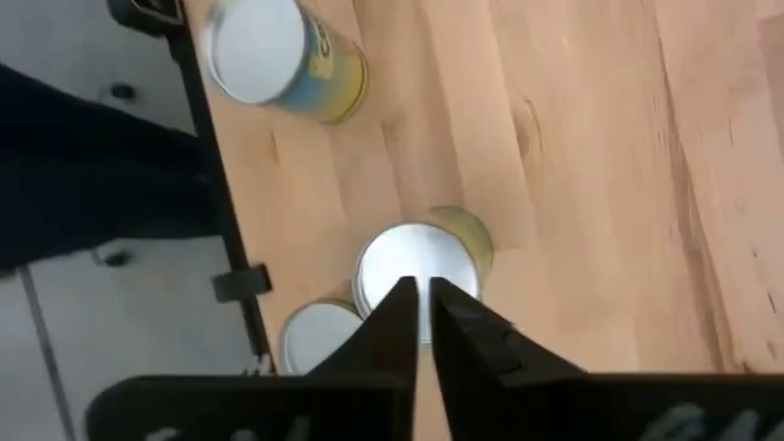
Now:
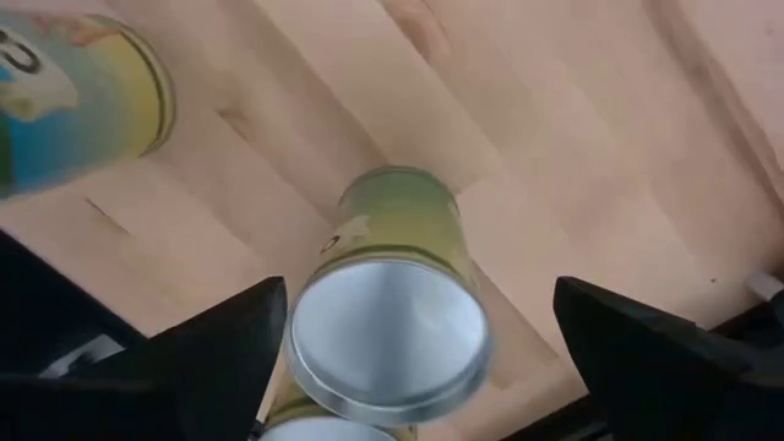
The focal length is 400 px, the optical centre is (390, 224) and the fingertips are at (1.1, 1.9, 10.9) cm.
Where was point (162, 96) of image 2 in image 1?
[359, 94]
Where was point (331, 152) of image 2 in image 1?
[432, 181]
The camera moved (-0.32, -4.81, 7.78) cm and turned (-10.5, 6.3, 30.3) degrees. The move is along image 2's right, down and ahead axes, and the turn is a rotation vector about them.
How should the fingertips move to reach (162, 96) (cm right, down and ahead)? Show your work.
Same point in image 1: (359, 94)
Lens distortion: small
With the camera's turn undone = (359, 94) rotated by (10.5, -6.3, -30.3) degrees = (224, 56)
Parallax in x = 224 - 162 = 62 px
Pixels from centre = 224 - 390 = -166 px
Depth = (focal length * move right - pixels from centre * move ahead) / parallax = (400 * (-0.32) - (-166) * 7.78) / 62 = (-128 - (-1291.48)) / 62 = 1163.48 / 62 = 18.8 cm
Right of the camera ≈ -10.9 cm
Down from the camera ≈ -6.1 cm
From the fingertips = (right, down, depth) - fingertips = (-10.9, -6.1, 18.8) - (1.1, 1.9, 10.9) = (-12.0, -8.0, 7.9) cm
Would closing now pinch that exact spot? no
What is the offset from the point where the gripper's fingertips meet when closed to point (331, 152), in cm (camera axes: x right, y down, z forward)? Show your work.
Same point in image 1: (432, 181)
Lens distortion: small
With the camera's turn undone = (432, 181) rotated by (10.5, -6.3, -30.3) degrees = (343, 103)
Parallax in y = 103 - 152 = -49 px
Pixels from centre = 103 - 224 = -121 px
Depth = (focal length * move down - pixels from centre * move ahead) / parallax = (400 * (-4.81) - (-121) * 7.78) / (-49) = (-1924 - (-941.38)) / (-49) = -982.62 / (-49) = 20.1 cm
Right of the camera = (x - centre x) * depth / focal length = (331 - 390) * 20.1 / 400 = -3.0 cm
Down from the camera = (y - centre y) * depth / focal length = (152 - 224) * 20.1 / 400 = -3.6 cm
From the fingertips = (right, down, depth) - fingertips = (-3.0, -3.6, 20.1) - (1.1, 1.9, 10.9) = (-4.1, -5.5, 9.2) cm
Would closing now pinch that exact spot? no
